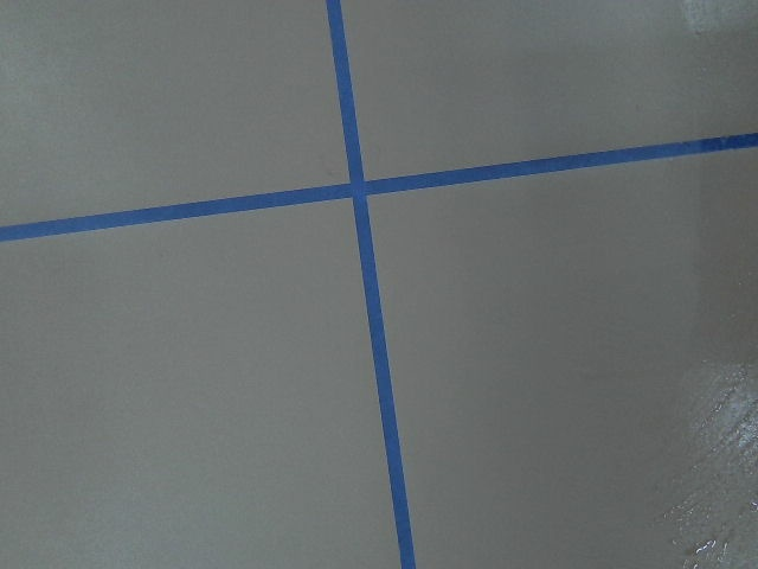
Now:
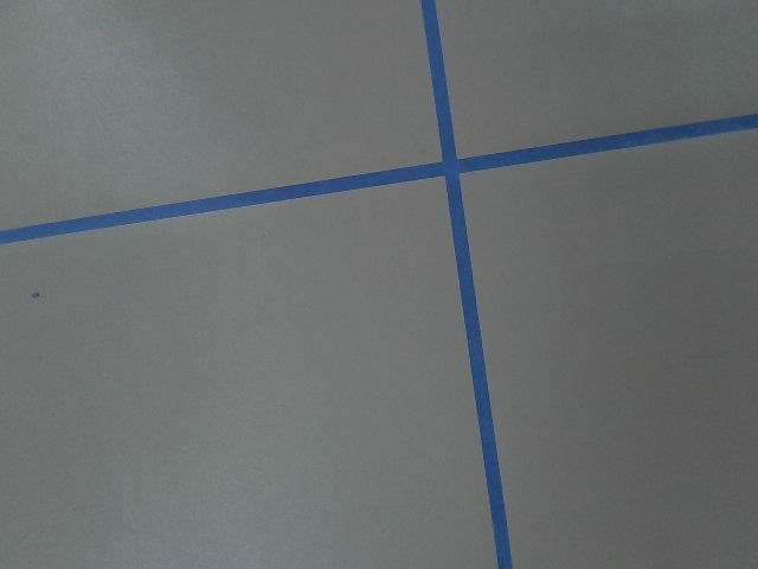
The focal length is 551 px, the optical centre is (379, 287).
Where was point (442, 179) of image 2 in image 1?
[349, 200]
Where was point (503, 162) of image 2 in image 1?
[410, 186]
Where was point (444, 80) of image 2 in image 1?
[351, 100]
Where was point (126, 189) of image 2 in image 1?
[6, 202]
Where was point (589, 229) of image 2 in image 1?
[492, 253]
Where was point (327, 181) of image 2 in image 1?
[230, 200]
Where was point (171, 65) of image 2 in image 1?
[59, 71]
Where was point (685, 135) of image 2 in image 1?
[581, 164]
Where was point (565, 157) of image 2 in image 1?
[470, 182]
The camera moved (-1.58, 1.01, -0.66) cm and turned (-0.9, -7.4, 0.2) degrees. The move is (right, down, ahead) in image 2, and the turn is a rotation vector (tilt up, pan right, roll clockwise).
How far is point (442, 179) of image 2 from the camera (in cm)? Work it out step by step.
Same point in image 1: (349, 200)
Lens distortion: small
Without the rotation = (349, 200) rotated by (0.9, 7.4, -0.2) degrees = (420, 191)
Parallax in x = 420 - 442 = -22 px
Pixels from centre = 420 - 379 = 41 px
Depth = (focal length × move right - pixels from centre × move ahead) / parallax = (551 × (-1.58) - 41 × (-0.66)) / (-22) = (-870.58 - (-27.06)) / (-22) = -843.52 / (-22) = 38.3 cm
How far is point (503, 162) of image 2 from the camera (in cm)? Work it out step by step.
Same point in image 1: (410, 186)
Lens distortion: small
Without the rotation = (410, 186) rotated by (0.9, 7.4, -0.2) degrees = (482, 175)
Parallax in x = 482 - 503 = -21 px
Pixels from centre = 482 - 379 = 103 px
Depth = (focal length × move right - pixels from centre × move ahead) / parallax = (551 × (-1.58) - 103 × (-0.66)) / (-21) = (-870.58 - (-67.98)) / (-21) = -802.6 / (-21) = 38.2 cm
